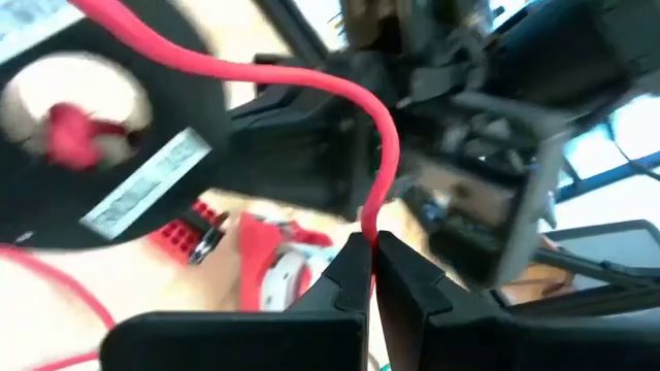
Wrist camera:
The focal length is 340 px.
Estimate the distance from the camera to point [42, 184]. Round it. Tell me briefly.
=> Point [42, 184] lies at roughly 7cm from the camera.
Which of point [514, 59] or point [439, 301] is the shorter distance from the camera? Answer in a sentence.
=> For point [514, 59] versus point [439, 301], closer to the camera is point [439, 301].
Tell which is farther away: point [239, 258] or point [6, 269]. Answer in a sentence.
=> In this photo, of point [239, 258] and point [6, 269], the more distant one is point [239, 258].
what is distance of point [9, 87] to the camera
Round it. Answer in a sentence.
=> As far as I can tell, point [9, 87] is 6cm from the camera.
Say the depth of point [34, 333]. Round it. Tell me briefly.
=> Point [34, 333] sits 18cm from the camera.
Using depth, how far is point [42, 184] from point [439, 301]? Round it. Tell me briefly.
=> Point [42, 184] and point [439, 301] sit about 9cm from each other.
